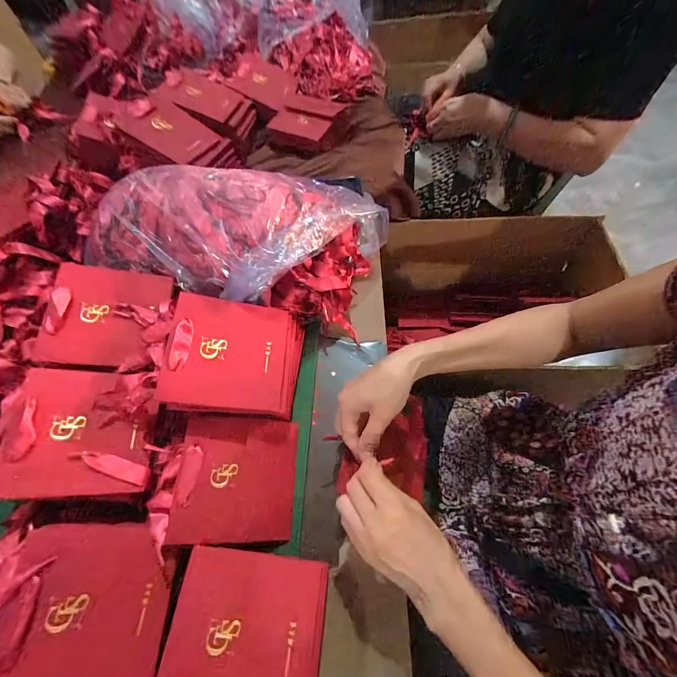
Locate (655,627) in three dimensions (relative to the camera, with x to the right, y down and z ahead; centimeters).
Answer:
(20.7, 18.9, 21.4)

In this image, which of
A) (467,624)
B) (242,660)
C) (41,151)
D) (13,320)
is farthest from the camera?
(41,151)

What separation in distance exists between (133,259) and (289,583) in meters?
0.48

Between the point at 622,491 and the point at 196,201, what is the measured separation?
0.57 meters

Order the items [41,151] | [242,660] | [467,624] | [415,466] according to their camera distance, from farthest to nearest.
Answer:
1. [41,151]
2. [415,466]
3. [242,660]
4. [467,624]

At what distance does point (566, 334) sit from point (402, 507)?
0.27 metres

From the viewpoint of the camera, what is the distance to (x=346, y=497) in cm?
31.2

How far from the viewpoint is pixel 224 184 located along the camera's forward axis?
470 millimetres

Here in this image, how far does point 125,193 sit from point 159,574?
1.649 ft

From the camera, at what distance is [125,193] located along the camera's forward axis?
482 millimetres

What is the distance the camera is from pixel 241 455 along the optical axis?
1.345 ft

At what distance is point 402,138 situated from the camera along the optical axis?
772mm

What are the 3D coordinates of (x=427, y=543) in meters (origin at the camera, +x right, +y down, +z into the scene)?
(0.077, 0.176, 0.280)

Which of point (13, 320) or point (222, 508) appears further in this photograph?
point (13, 320)

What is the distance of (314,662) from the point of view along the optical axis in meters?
0.33

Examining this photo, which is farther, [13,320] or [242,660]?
[13,320]

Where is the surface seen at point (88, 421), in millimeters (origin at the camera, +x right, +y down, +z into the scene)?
(-294, 97, 383)

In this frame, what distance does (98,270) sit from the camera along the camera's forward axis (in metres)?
0.45

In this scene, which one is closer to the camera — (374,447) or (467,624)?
(467,624)

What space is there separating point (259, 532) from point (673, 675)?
351 millimetres

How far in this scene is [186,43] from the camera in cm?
92.3

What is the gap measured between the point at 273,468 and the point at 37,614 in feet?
0.80

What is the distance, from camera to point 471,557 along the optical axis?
449mm
